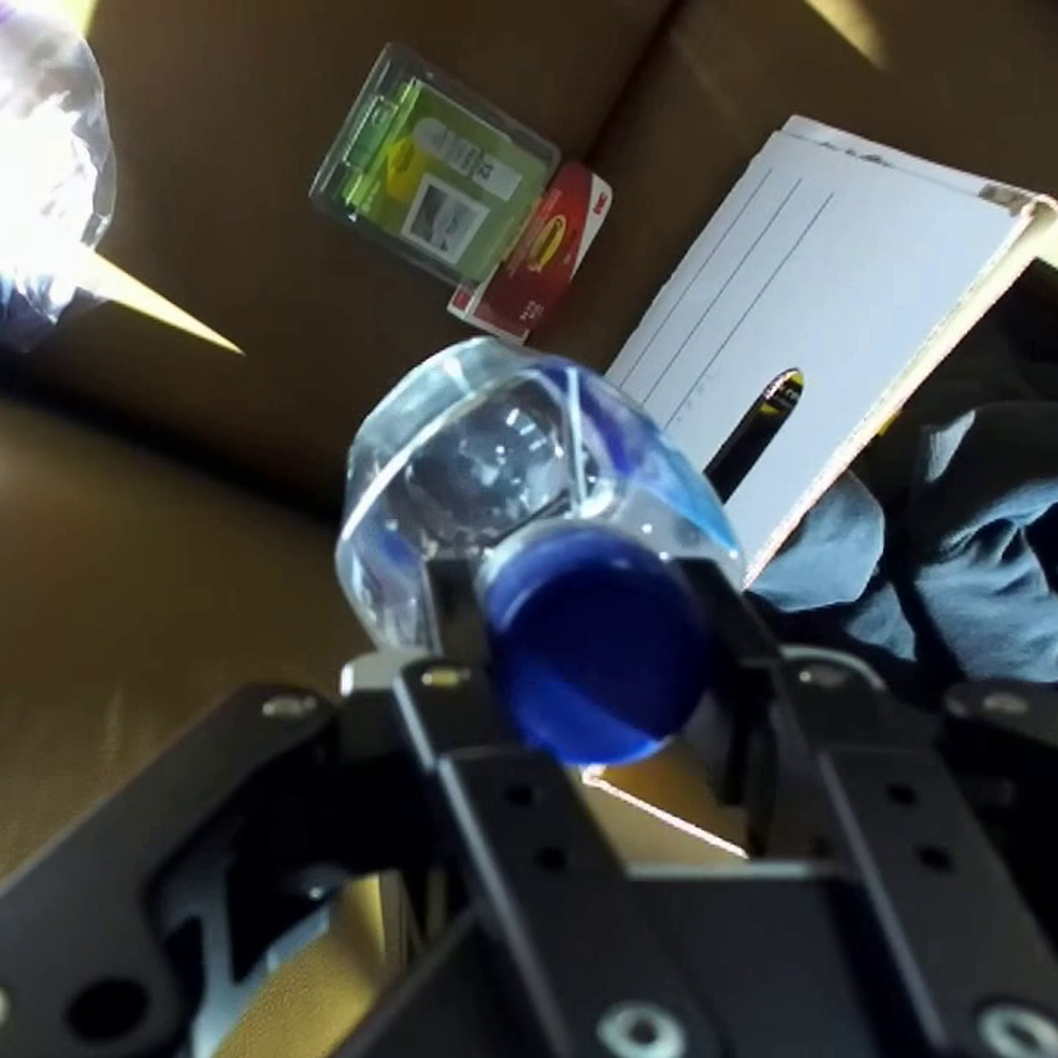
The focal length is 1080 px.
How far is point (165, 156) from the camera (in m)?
0.61
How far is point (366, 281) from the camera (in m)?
0.66
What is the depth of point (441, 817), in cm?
9.8
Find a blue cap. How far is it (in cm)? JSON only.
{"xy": [594, 614], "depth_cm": 15.3}
